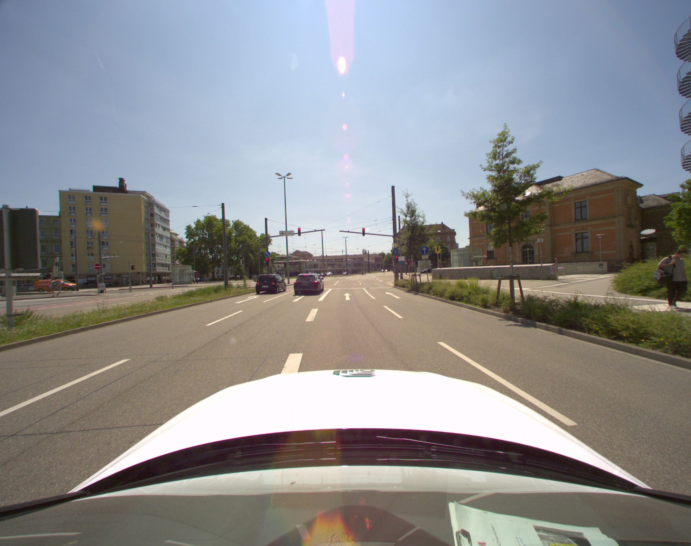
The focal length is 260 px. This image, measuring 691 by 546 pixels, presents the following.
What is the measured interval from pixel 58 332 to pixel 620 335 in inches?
509

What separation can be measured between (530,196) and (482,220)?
168 centimetres

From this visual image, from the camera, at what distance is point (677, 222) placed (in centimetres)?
1216

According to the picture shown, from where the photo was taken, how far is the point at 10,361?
461 cm

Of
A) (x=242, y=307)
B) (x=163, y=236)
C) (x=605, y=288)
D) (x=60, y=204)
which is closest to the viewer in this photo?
(x=242, y=307)

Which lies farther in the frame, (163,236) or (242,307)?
(163,236)

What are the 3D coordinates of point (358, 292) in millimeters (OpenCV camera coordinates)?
(665, 1574, 19999)

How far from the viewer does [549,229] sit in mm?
36308

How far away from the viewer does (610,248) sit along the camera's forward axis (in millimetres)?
31554

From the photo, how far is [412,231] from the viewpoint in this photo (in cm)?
1998

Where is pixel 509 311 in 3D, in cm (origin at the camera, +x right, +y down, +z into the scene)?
(514, 127, 834)

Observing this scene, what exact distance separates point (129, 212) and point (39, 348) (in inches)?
3083

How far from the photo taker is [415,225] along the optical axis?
65.9ft

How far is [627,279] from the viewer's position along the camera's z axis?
11123 mm

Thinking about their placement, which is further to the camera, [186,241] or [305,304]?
[186,241]

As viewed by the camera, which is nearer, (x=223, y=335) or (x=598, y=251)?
(x=223, y=335)

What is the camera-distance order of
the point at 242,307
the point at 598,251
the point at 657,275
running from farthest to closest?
the point at 598,251
the point at 242,307
the point at 657,275

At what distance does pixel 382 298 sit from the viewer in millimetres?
14497

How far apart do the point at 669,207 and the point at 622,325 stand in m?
12.4

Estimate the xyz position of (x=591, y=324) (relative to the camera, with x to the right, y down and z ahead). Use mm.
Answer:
(5338, 1146, 5720)

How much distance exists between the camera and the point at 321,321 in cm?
812

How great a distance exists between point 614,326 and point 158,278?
307ft

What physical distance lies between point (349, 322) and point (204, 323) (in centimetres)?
449
